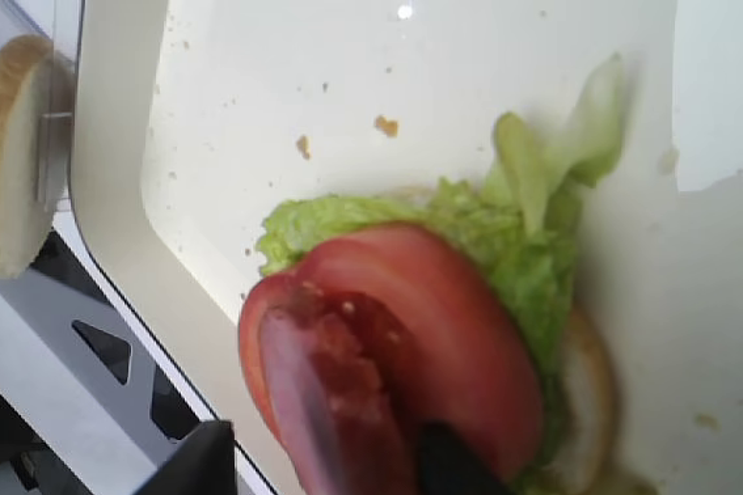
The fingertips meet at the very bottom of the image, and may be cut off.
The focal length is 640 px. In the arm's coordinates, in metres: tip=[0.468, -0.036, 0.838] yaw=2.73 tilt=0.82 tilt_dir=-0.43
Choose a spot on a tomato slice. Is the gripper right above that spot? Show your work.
Tomato slice: pixel (455, 328)
Where the gripper would land: (502, 370)
Offset right in the picture ≈ 0.011 m (as if seen from straight overhead; perspective puts the point's pixel left of the landing spot)
Offset up in the picture ≈ 0.025 m
Picture right, in the arm's axes = (cos(yaw), sin(yaw)) = (cos(2.73), sin(2.73)) = (-0.916, 0.400)
Picture up, in the arm's axes = (-sin(yaw), cos(yaw)) = (-0.400, -0.916)
Move = offset right × picture right + offset up × picture up = 0.011 × (-0.916, 0.400) + 0.025 × (-0.400, -0.916) = (-0.020, -0.019) m
Goal = tip + move = (0.468, -0.036) + (-0.020, -0.019) = (0.448, -0.055) m
Length of the move = √((-0.020)² + (-0.019)²) = 0.028 m
Lined up (within 0.02 m)? 0.028 ≥ 0.02, so no
